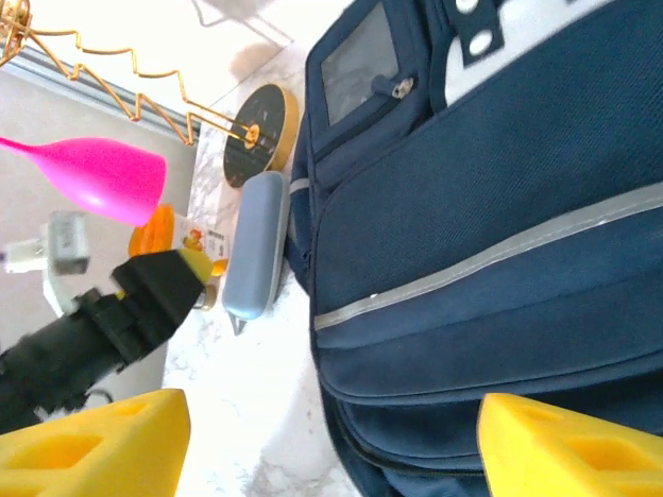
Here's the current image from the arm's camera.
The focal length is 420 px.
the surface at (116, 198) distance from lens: 43 cm
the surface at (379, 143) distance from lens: 30 cm
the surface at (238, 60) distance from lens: 65 cm
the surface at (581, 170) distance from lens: 17 cm
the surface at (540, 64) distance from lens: 20 cm
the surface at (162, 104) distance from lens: 78 cm
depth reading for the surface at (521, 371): 17 cm
